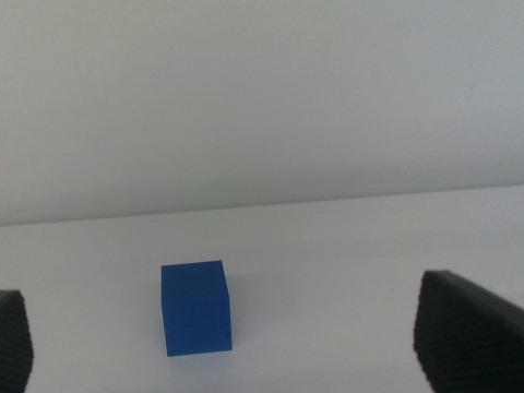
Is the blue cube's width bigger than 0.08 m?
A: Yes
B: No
B: No
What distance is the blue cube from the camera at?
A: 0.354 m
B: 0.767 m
A: 0.354 m
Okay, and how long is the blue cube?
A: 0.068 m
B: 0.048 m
A: 0.068 m
